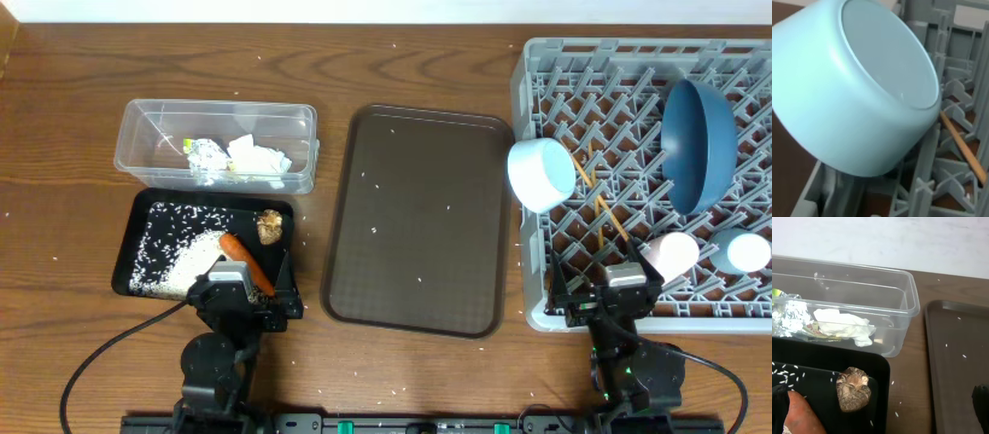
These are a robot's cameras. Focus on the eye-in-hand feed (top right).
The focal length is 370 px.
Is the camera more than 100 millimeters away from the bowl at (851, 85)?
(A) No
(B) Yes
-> (B) Yes
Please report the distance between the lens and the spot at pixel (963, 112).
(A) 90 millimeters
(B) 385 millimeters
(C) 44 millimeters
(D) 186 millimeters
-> (B) 385 millimeters
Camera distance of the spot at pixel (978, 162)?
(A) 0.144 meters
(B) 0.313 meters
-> (B) 0.313 meters
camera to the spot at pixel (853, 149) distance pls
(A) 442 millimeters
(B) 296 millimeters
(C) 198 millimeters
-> (C) 198 millimeters
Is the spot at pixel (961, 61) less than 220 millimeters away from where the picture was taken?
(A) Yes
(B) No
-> (B) No
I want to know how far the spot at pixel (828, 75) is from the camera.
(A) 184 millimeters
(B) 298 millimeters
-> (A) 184 millimeters
